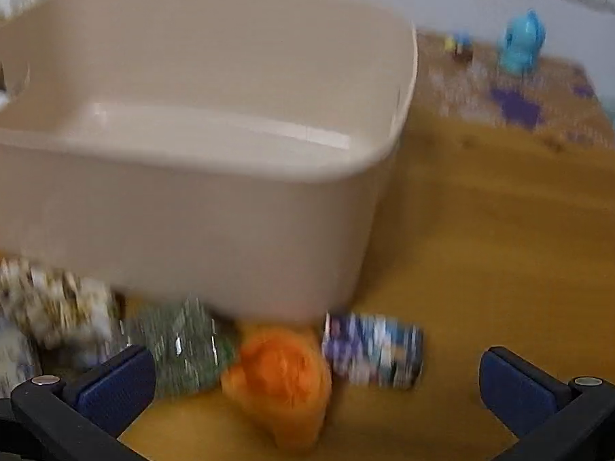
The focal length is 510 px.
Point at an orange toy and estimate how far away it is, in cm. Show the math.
Location: (280, 378)
Edges: (243, 339), (323, 418)
Size in the image = sqrt((323 - 243)^2 + (418 - 339)^2) = 112 px
Physical size ≈ 5.2 cm
Distance = focal length * physical size / size in the image = 510 * 5.2 / 112 = 23.7 cm
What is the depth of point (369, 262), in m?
0.314
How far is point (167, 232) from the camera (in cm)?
21.6
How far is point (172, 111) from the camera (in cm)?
40.5
